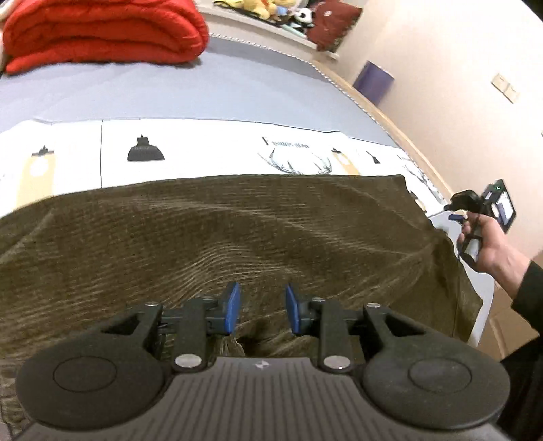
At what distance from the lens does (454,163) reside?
1.045 metres

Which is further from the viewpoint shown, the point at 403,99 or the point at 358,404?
the point at 403,99

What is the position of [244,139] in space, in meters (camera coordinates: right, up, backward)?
(-0.037, 0.157, -0.453)

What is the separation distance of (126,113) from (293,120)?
399 mm

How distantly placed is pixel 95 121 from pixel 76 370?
1.358 feet

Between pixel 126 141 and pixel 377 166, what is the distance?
24.37 inches

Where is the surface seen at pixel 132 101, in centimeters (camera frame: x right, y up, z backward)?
(-25.1, 23.4, -39.5)

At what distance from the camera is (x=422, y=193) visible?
0.703 meters

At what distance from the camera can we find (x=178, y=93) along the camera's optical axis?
1.560 feet

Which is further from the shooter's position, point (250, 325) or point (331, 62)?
point (331, 62)

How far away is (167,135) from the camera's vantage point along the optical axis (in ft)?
1.224

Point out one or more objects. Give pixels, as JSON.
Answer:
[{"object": "pants", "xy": [237, 231]}]

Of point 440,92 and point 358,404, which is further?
point 440,92

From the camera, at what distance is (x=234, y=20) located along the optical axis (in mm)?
937

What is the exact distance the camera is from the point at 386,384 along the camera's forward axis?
48 mm

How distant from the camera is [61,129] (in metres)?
0.280

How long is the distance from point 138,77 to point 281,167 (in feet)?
1.310

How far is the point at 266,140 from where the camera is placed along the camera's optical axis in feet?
1.584
